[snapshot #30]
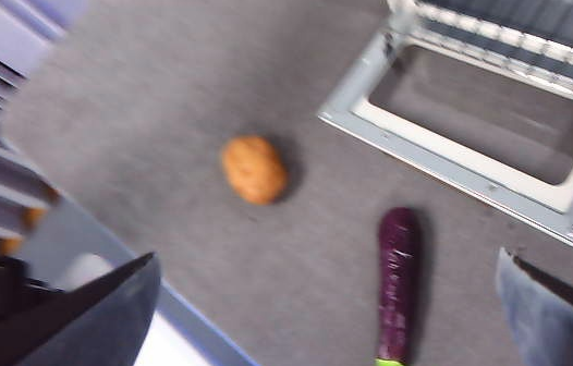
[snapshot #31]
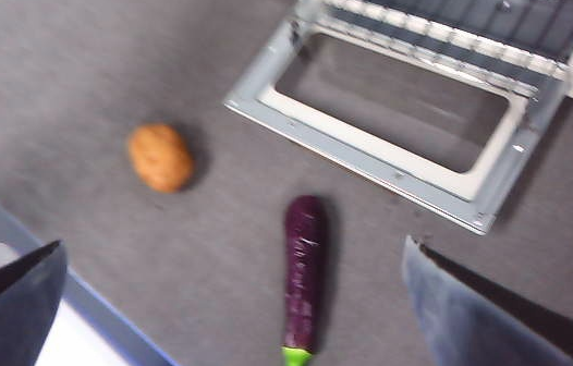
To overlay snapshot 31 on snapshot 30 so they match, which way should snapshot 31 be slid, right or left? right
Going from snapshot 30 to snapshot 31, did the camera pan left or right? right
